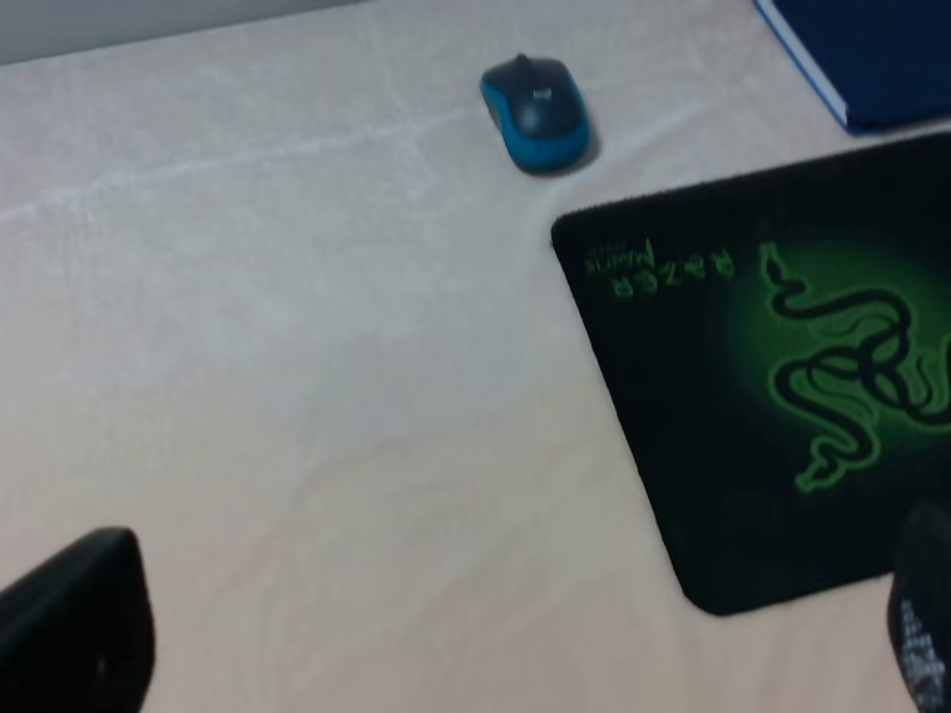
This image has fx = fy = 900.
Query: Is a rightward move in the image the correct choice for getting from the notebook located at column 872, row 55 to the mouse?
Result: No
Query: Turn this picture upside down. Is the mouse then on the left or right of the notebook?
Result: Right
